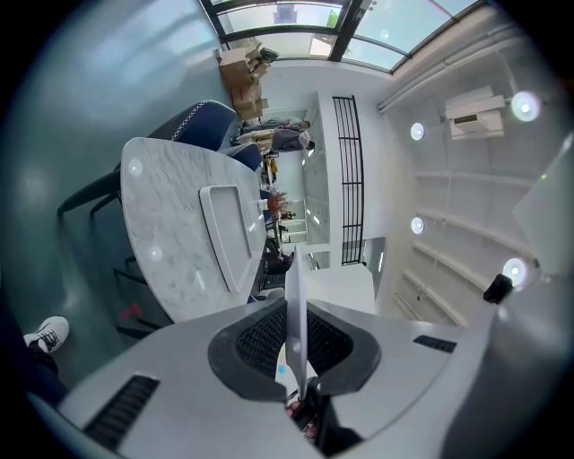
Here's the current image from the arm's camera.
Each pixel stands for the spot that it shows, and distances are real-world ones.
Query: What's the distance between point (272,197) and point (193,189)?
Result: 0.79 meters
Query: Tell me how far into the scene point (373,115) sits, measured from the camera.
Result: 3.25 meters
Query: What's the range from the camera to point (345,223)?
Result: 4.42 meters
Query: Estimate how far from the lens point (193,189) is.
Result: 0.31 meters
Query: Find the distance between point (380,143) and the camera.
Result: 3.52 meters
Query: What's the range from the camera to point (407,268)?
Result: 4.57 meters
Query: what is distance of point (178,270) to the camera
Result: 0.23 meters
